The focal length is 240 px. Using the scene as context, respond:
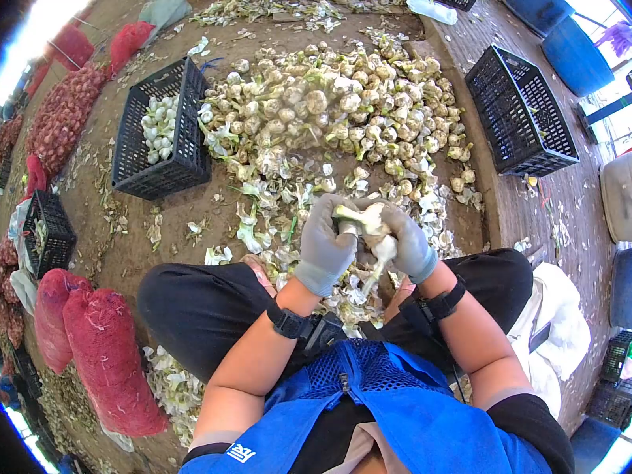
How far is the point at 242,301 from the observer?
0.41 metres

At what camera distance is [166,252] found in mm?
748

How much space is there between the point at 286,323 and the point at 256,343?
0.05m

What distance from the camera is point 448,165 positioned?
2.469 feet

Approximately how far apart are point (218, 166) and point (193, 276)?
54.3 cm

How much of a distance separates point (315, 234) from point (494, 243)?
0.69 metres

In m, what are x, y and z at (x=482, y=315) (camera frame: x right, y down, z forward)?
(0.237, 0.114, 0.274)

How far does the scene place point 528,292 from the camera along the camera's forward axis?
0.971 ft

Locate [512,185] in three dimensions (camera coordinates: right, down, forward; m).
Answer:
(0.701, -0.190, 0.646)

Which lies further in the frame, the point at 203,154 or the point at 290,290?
the point at 203,154

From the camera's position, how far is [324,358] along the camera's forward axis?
33.6 cm

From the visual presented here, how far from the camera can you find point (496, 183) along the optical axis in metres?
0.64

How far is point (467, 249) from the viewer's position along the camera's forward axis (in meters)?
0.74

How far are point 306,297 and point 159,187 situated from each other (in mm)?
705

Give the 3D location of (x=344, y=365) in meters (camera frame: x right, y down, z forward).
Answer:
(0.039, 0.189, 0.319)

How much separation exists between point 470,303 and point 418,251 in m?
0.12

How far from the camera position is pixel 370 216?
0.30 m

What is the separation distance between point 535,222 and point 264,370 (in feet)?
3.25

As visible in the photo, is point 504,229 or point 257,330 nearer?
point 257,330

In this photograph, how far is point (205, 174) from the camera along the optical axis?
0.72m

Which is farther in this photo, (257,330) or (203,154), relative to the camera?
(203,154)
